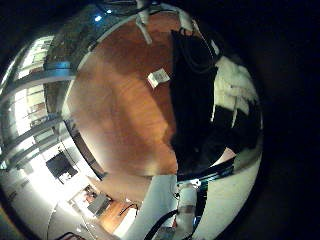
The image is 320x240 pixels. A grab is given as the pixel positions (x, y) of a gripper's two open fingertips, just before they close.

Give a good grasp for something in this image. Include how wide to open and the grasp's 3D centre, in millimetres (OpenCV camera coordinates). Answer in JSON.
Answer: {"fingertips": [[148, 68], [163, 91]], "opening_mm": 71, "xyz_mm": [65, -135, 157]}

